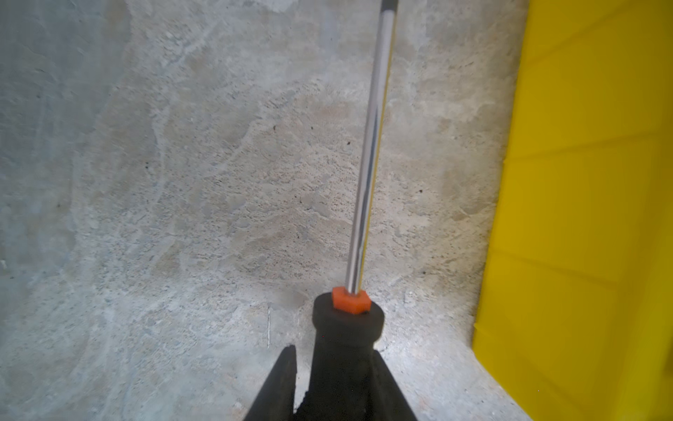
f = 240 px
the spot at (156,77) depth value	12.7cm.
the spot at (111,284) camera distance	13.7cm.
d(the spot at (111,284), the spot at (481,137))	22.8cm.
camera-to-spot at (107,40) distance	12.5cm.
